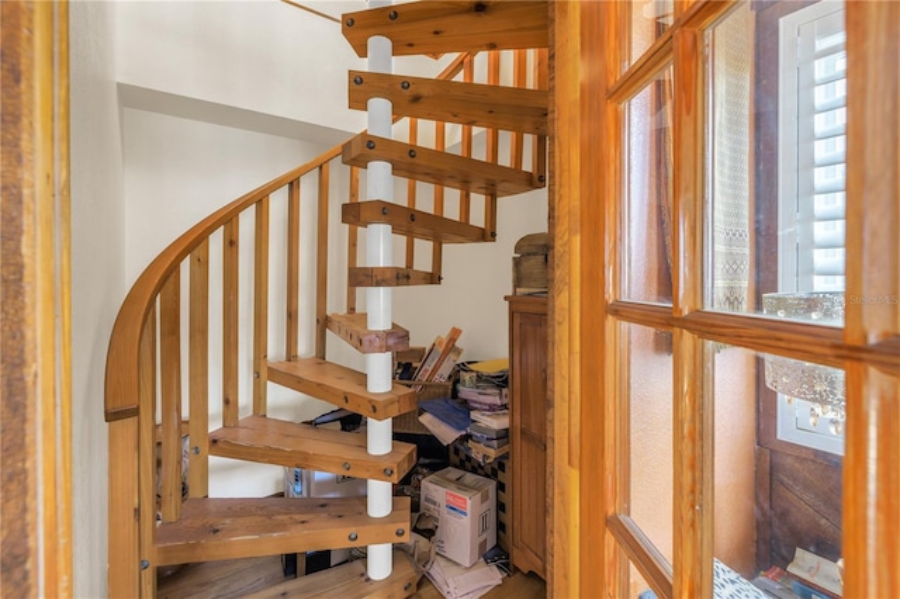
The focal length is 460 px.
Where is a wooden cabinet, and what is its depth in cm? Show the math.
Pixel: (529, 430)
Opposite edges: (526, 295), (529, 568)
Span in the image = √((529 - 526)² + (568 - 295)²) = 273 px
True span ≈ 93.2 cm
Depth = focal length · true span / span in the image = 460 · 93.2 / 273 = 157.0 cm
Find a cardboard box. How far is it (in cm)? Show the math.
Pixel: (461, 513)
Opposite edges: (449, 468), (474, 561)
Span in the image = √((474 - 449)² + (561 - 468)²) = 96 px
True span ≈ 35.6 cm
Depth = focal length · true span / span in the image = 460 · 35.6 / 96 = 170.6 cm
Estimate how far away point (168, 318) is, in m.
1.389
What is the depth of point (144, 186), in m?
1.974
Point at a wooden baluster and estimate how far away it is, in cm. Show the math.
Pixel: (198, 371)
Opposite edges: (198, 245), (198, 495)
Span in the image = 495 - 245 = 250 px
True span ≈ 80.9 cm
Depth = focal length · true span / span in the image = 460 · 80.9 / 250 = 148.9 cm
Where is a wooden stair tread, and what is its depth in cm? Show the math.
Pixel: (272, 527)
Opposite edges: (156, 536), (409, 516)
Span in the image = √((409 - 156)² + (536 - 516)²) = 254 px
True span ≈ 79.3 cm
Depth = focal length · true span / span in the image = 460 · 79.3 / 254 = 143.6 cm
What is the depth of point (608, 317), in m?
0.769
